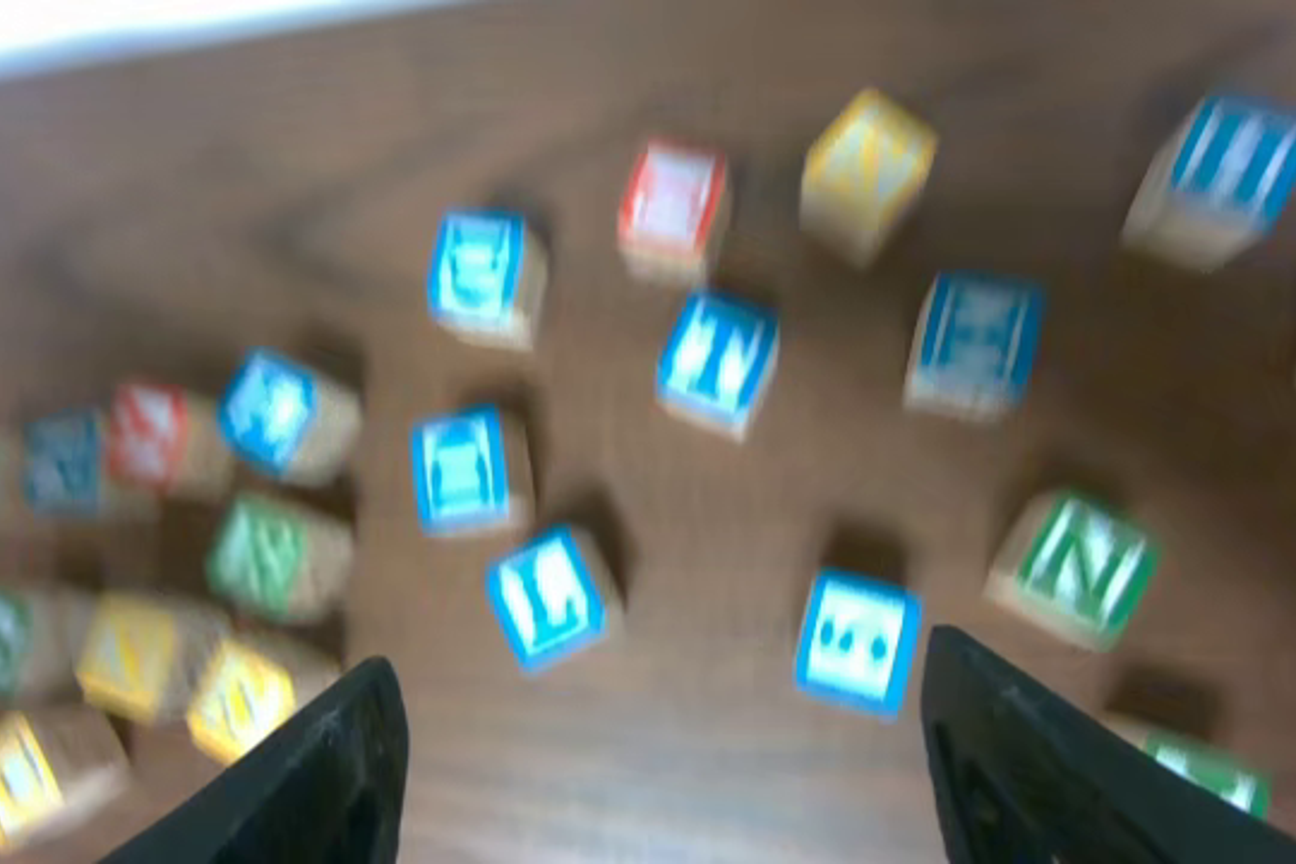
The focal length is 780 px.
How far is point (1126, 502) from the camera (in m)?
0.242
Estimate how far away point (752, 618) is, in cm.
25.5
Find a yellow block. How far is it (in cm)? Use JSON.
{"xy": [246, 697], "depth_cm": 24.8}
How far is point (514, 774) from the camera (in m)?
0.260
